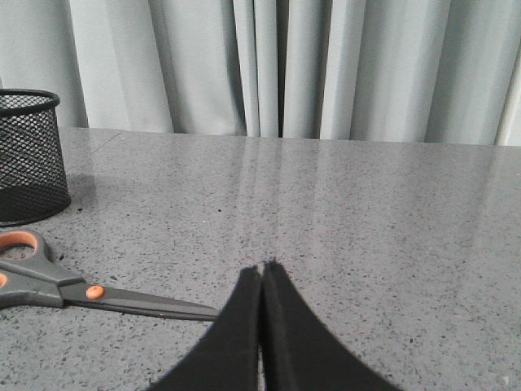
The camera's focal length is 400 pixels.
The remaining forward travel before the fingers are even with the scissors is twelve centimetres.
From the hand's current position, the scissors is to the left.
